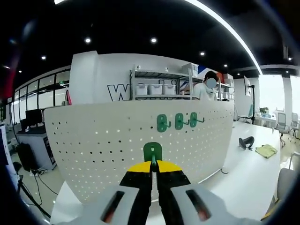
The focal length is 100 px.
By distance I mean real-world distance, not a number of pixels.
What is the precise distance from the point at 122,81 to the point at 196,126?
2.52 meters

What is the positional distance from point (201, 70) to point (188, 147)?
13.097ft

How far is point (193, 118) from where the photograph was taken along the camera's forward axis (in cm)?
27.0

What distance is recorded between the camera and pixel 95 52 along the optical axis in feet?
6.19

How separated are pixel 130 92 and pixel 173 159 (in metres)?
2.48

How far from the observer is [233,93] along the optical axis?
3378mm

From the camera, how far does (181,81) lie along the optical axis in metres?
3.01

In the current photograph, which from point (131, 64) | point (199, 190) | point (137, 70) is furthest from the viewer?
point (131, 64)

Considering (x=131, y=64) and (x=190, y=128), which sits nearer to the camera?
(x=190, y=128)

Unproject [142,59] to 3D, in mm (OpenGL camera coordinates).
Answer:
(-302, 1581, -2531)

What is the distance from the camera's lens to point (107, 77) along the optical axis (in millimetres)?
2287

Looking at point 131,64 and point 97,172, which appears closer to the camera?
point 97,172

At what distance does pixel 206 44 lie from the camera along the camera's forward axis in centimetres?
220.1

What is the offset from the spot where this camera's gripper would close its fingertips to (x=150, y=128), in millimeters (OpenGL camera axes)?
(-2, 18, -109)

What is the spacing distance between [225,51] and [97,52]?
13.820ft

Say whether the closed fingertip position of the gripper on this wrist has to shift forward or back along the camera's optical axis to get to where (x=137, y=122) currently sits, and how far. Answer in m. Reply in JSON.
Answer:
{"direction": "forward", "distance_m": 0.097}

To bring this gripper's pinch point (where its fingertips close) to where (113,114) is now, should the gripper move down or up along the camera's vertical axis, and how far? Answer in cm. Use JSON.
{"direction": "up", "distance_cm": 5.1}

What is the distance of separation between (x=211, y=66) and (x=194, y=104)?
4.54m

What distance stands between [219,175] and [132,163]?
1.520ft

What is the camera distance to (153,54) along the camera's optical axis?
2636 millimetres

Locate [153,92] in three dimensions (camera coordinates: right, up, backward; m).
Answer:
(0.027, 0.483, -2.173)

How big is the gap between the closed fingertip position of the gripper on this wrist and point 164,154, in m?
0.15

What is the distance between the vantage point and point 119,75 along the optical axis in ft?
7.83

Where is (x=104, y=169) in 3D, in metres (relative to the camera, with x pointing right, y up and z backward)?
(-0.125, -0.142, -0.209)

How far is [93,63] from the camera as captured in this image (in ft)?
6.27

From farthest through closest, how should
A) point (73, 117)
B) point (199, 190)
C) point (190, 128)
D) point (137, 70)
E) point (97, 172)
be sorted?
point (137, 70) → point (190, 128) → point (97, 172) → point (73, 117) → point (199, 190)

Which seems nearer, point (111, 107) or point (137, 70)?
point (111, 107)
